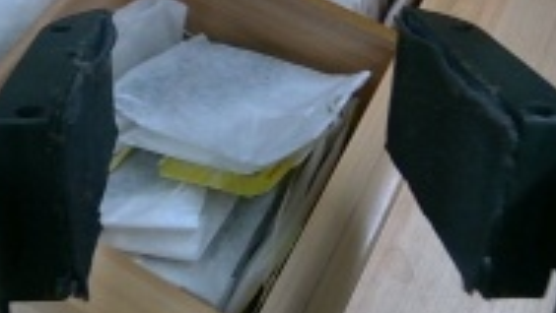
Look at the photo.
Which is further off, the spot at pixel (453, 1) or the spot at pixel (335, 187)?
the spot at pixel (453, 1)
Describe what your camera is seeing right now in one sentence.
Two gripper fingers are on either side of an open wooden box holding flat, white papery packets, with some yellow showing among them.
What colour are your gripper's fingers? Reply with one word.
Black
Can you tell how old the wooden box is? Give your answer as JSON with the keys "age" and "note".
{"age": null, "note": "The box's age can't be told from the photo."}
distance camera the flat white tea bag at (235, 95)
0.142 m
